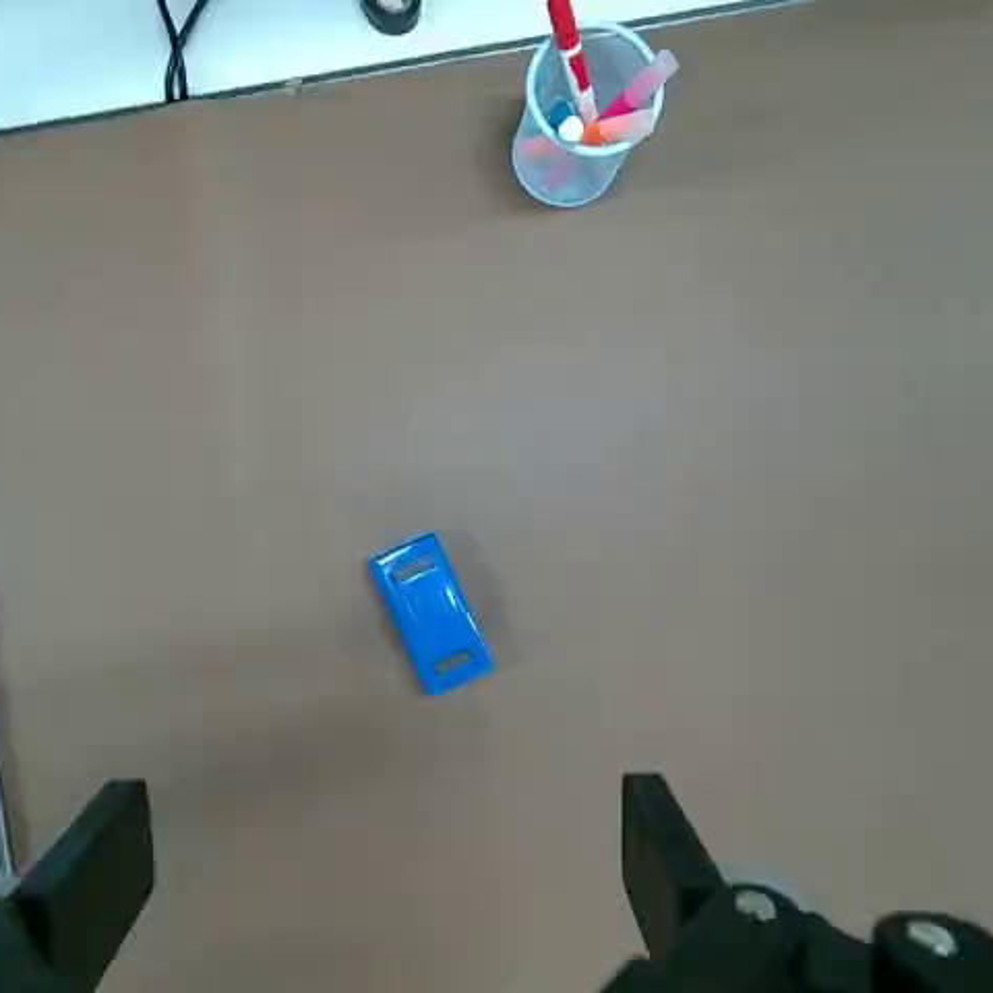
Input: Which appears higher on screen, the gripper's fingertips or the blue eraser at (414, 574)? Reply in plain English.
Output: The blue eraser at (414, 574) is higher in the shot.
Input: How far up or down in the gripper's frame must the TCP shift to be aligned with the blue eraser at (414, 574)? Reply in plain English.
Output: The gripper should go 1.8 inches down.
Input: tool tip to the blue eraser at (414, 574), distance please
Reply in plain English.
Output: It's 16.1 inches.
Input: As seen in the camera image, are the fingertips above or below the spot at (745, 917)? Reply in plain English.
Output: In the camera image, the fingertips are above the spot at (745, 917).
